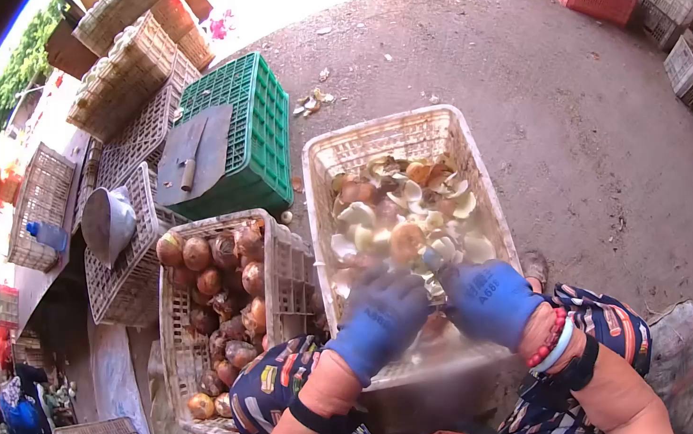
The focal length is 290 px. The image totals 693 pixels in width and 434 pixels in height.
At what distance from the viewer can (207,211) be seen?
0.81 meters

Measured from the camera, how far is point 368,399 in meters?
0.73

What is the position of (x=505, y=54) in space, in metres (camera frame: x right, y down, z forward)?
(0.638, -0.731, 0.974)

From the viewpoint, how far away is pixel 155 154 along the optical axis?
86.0 centimetres

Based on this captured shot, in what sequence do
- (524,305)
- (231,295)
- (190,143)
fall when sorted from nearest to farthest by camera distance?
(524,305)
(231,295)
(190,143)

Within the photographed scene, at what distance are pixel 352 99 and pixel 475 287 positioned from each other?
915 millimetres

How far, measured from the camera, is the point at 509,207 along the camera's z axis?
76.7 cm

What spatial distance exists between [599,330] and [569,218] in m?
0.59

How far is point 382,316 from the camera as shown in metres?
0.29

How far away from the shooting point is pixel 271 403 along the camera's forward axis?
310mm

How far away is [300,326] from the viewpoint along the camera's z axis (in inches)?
26.82

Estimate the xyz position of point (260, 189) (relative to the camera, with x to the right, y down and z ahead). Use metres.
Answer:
(-0.240, -0.079, 0.786)

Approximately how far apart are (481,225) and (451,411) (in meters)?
0.49

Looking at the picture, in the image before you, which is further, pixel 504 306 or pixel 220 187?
pixel 220 187

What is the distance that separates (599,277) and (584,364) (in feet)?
2.16

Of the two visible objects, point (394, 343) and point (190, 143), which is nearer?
point (394, 343)

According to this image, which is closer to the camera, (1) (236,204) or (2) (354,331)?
(2) (354,331)

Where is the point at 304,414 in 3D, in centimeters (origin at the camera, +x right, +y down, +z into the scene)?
(-5.5, 21.1, 26.3)

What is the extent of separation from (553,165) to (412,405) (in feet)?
2.83

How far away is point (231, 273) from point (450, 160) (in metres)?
0.62

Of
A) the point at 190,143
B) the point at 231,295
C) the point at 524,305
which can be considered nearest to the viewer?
the point at 524,305

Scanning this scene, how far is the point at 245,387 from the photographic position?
1.070 ft

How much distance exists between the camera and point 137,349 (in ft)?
3.14
